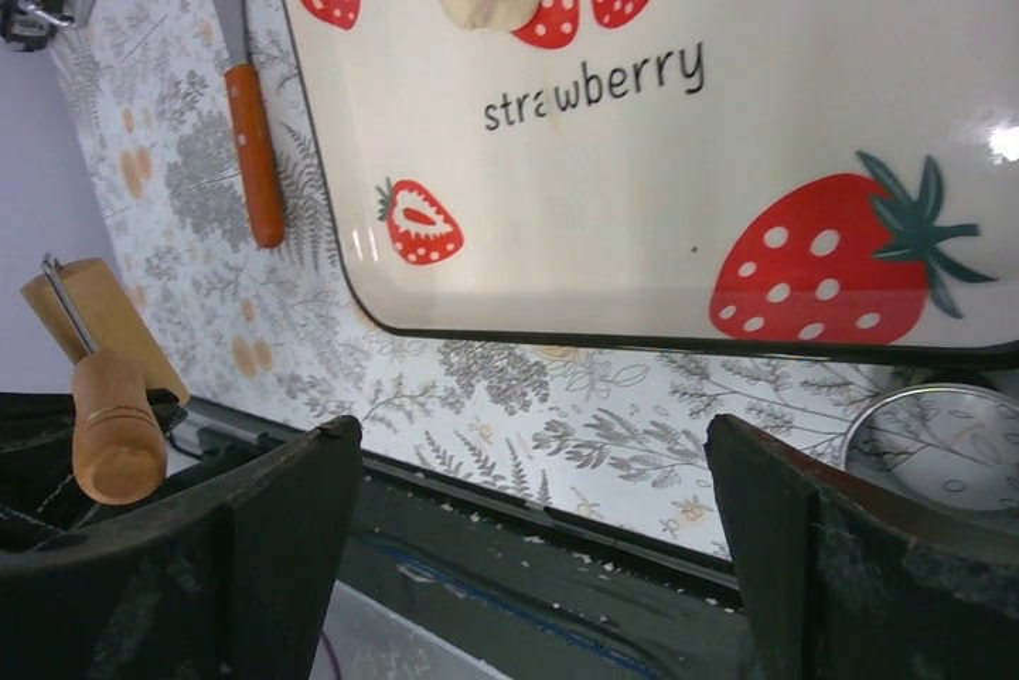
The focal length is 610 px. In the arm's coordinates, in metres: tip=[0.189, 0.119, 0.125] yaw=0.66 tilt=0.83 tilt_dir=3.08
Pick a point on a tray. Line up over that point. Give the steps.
Tray: at (808, 177)
Going straight down, the gripper lands at: (735, 305)
Offset right in the picture ≈ 0.020 m
Offset up in the picture ≈ 0.049 m
Picture right, in the arm's axes = (cos(yaw), sin(yaw)) = (cos(0.66), sin(0.66)) = (0.790, 0.613)
Picture up, in the arm's axes = (-sin(yaw), cos(yaw)) = (-0.613, 0.790)
Move = offset right × picture right + offset up × picture up = 0.020 × (0.790, 0.613) + 0.049 × (-0.613, 0.790) = (-0.014, 0.051) m
Goal = tip + move = (0.189, 0.119) + (-0.014, 0.051) = (0.175, 0.170) m
Length of the move = √((-0.014)² + 0.051²) = 0.053 m
Lined up to begin with (within 0.02 m)? 0.053 ≥ 0.02, so no
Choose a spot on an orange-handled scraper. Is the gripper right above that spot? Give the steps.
Orange-handled scraper: at (251, 131)
Going straight down, the gripper lands at: (735, 305)
Offset right in the picture ≈ -0.328 m
Offset up in the picture ≈ 0.062 m
Picture right, in the arm's axes = (cos(yaw), sin(yaw)) = (cos(0.66), sin(0.66)) = (0.790, 0.613)
Picture up, in the arm's axes = (-sin(yaw), cos(yaw)) = (-0.613, 0.790)
Move = offset right × picture right + offset up × picture up = -0.328 × (0.790, 0.613) + 0.062 × (-0.613, 0.790) = (-0.297, -0.152) m
Goal = tip + move = (0.189, 0.119) + (-0.297, -0.152) = (-0.108, -0.033) m
Length of the move = √((-0.297)² + (-0.152)²) = 0.334 m
Lined up (within 0.02 m)? 0.334 ≥ 0.02, so no
